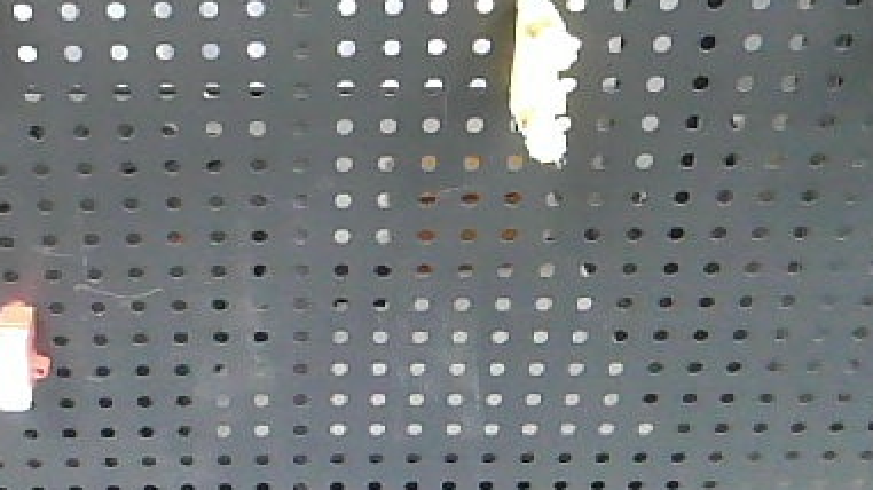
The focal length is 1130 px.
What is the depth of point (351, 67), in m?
0.398
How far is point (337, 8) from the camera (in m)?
0.387
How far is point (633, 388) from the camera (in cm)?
46.1
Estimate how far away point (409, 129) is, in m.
0.409
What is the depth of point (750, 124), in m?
0.412
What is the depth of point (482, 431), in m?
0.470
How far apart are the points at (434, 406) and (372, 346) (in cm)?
4.0
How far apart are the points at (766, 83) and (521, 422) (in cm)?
17.1
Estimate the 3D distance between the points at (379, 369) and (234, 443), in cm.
7.1
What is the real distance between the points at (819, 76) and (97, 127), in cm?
26.0
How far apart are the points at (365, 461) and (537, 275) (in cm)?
11.4
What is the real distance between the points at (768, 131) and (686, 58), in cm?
4.7
